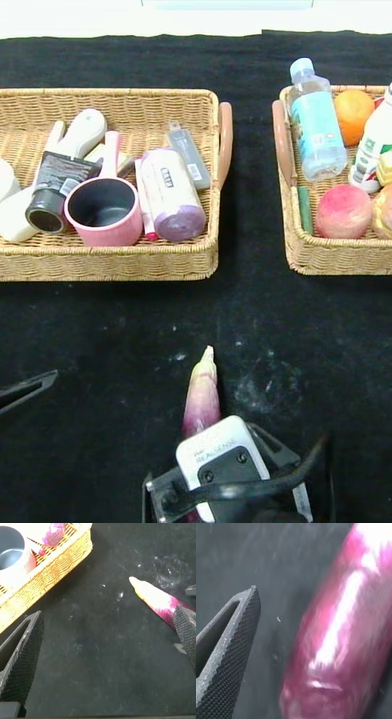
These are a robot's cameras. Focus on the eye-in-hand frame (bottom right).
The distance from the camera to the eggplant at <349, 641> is 0.11 m.
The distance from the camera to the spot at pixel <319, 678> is 0.11 m.
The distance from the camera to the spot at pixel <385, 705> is 0.13 m.
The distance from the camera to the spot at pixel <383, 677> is 0.14 m.
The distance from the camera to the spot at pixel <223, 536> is 0.17 m.
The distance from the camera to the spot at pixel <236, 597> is 0.12 m.
